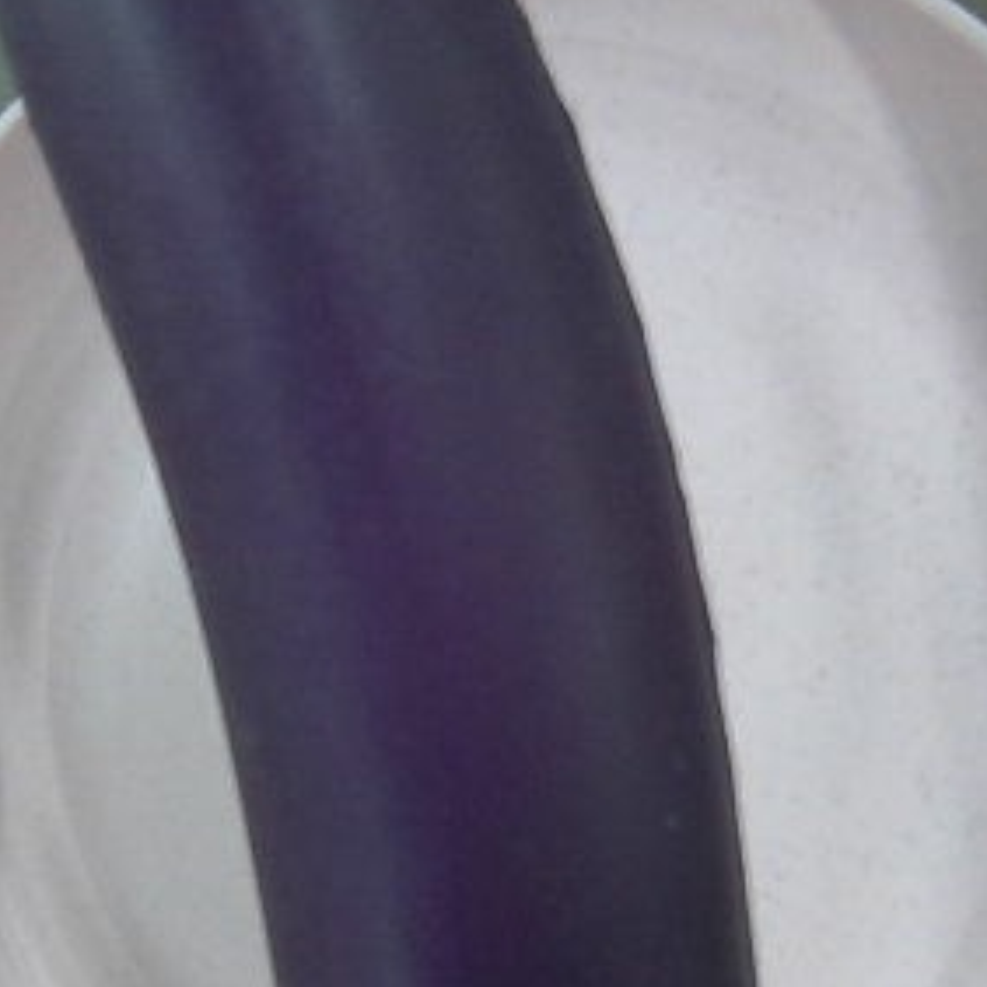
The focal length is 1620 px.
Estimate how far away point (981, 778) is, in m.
0.210
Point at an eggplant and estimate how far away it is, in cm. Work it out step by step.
Location: (316, 166)
Opposite edges: (217, 691), (695, 570)
Size in pixels = √((695 - 217)² + (691 - 570)²) = 493 px
Actual size ≈ 4.3 cm
Distance from the camera = focal length × actual size / size in pixels = 1620 × 4.3 / 493 = 14.1 cm
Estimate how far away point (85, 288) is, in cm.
24.7
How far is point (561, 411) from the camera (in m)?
0.135
